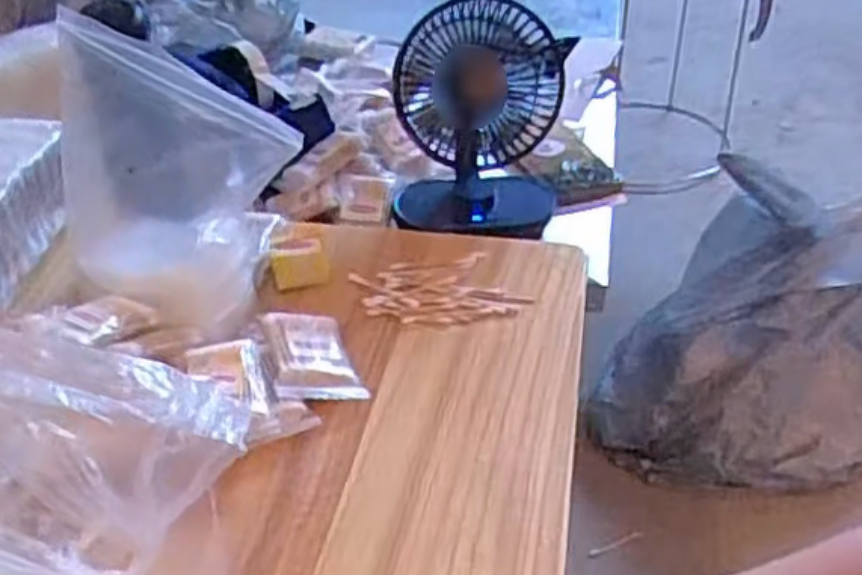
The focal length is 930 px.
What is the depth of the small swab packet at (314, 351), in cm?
68.1
